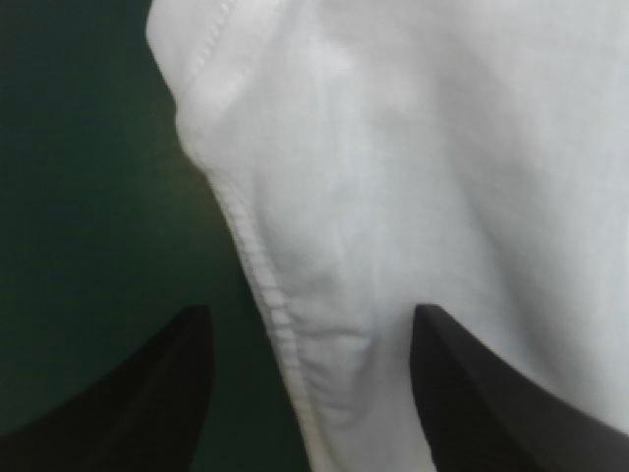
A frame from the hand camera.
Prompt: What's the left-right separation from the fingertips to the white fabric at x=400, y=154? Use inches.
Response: right 0.7 in

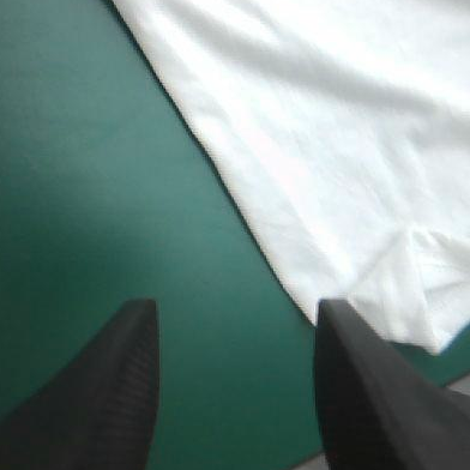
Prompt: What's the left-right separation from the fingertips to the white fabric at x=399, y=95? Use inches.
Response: right 3.2 in

